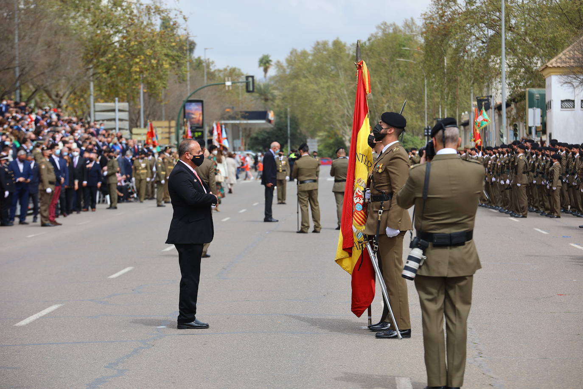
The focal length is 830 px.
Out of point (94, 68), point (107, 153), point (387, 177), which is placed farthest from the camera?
point (94, 68)

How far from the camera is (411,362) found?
696 centimetres

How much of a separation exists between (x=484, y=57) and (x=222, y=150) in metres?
14.2

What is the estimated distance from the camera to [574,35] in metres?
32.5

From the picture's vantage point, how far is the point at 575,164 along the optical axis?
909 inches

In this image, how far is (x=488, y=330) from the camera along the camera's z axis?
8.23 m

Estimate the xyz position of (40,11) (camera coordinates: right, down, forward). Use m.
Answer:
(-11.64, -8.48, 38.22)

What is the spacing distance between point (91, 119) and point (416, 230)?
162 feet

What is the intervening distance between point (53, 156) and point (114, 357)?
1687 cm

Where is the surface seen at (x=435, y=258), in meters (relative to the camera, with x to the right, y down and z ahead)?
(1.02, 0.45, 5.81)

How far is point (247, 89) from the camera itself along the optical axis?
45.6 metres

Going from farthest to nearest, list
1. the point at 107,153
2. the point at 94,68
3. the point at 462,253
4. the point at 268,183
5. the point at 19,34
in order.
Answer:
the point at 94,68 → the point at 19,34 → the point at 107,153 → the point at 268,183 → the point at 462,253

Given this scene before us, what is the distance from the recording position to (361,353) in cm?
732

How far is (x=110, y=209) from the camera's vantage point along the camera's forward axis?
95.6 ft

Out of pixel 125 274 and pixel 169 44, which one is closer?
pixel 125 274

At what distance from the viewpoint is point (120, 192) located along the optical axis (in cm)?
3319

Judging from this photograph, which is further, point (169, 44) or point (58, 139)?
point (169, 44)

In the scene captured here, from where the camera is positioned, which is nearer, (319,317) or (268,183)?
(319,317)

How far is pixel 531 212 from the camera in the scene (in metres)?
25.7

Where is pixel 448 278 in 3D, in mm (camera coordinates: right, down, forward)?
(1116, 596, 5875)

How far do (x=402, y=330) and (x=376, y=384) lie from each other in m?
1.74

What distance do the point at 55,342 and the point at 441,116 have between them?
212 ft

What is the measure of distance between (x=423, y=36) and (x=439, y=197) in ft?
136
